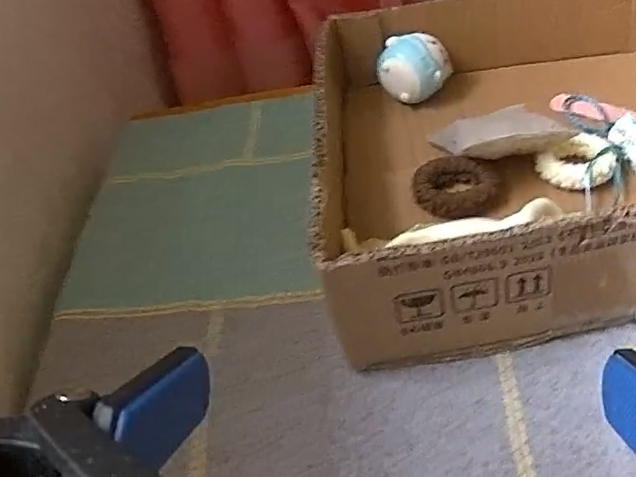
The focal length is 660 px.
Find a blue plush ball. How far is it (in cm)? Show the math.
Pixel: (412, 67)
Edges: (386, 39), (438, 91)
Span in the image = sqrt((438 - 386)**2 + (91 - 39)**2) = 74 px
Physical span ~ 5.0 cm
Depth = focal length * physical span / span in the image = 660 * 5.0 / 74 = 44.6 cm
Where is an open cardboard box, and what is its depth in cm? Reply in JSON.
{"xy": [582, 279], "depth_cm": 28.6}
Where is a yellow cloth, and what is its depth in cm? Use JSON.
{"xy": [459, 230], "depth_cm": 28.9}
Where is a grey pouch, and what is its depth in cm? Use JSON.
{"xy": [490, 135], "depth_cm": 35.0}
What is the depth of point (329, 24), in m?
0.443
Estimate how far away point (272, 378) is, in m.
0.312
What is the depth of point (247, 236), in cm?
39.1
